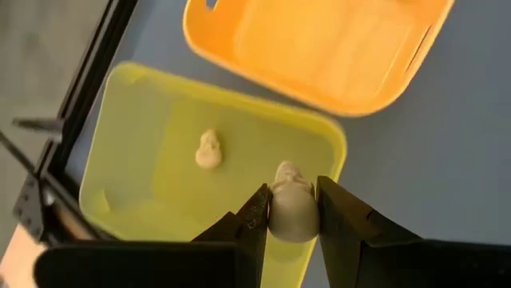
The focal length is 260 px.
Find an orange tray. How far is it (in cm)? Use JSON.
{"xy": [334, 51], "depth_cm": 20.1}
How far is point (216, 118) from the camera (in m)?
0.238
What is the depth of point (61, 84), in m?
1.517
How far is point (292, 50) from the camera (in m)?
0.213
